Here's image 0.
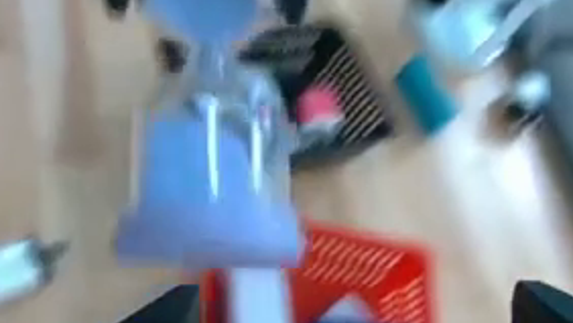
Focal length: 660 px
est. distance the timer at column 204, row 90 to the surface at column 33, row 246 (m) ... 0.276
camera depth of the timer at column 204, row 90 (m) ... 0.147
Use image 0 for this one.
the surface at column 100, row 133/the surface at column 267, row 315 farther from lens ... surface at column 100, row 133
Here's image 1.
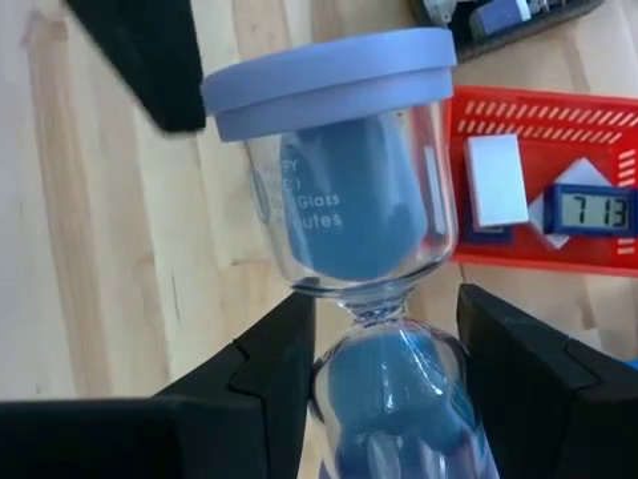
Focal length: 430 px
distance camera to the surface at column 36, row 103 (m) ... 0.358
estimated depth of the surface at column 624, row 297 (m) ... 0.298
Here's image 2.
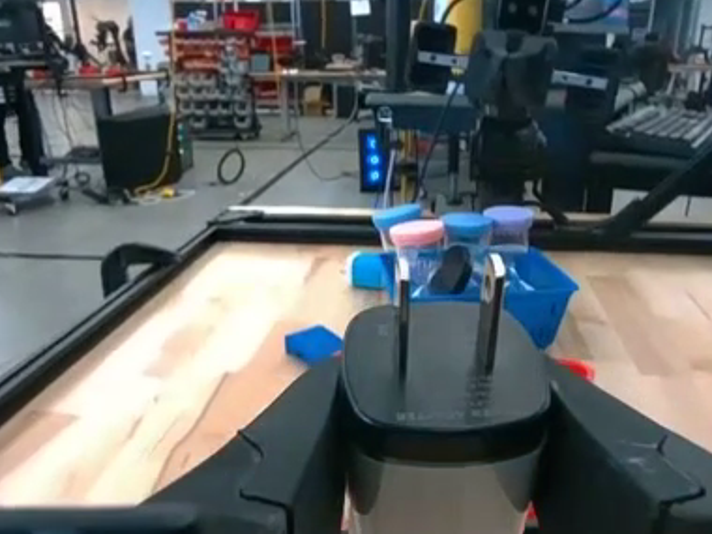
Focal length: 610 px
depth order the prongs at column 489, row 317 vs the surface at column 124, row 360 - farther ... surface at column 124, row 360
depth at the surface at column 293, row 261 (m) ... 0.714
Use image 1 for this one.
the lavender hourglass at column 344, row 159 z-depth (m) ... 0.064
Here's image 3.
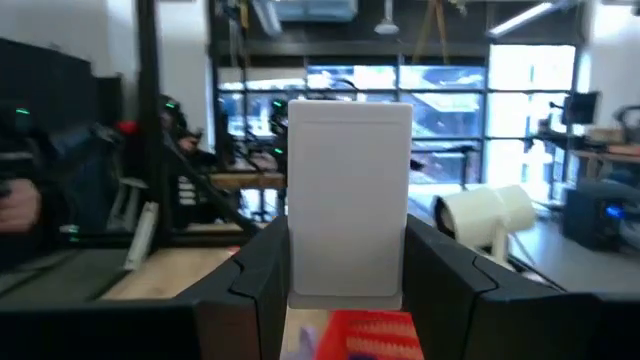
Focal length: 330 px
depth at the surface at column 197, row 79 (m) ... 3.156
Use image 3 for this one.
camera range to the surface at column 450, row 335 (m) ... 0.068
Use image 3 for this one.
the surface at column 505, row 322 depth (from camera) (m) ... 0.051
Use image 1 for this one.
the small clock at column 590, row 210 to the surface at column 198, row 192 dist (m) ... 0.281
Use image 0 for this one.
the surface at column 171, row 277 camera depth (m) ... 0.432
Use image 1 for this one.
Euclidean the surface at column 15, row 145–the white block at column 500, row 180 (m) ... 0.367
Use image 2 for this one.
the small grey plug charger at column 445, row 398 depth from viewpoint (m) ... 0.084
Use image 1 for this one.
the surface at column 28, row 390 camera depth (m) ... 0.331
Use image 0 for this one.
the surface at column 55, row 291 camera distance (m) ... 0.403
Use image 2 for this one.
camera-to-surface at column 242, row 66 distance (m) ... 5.354
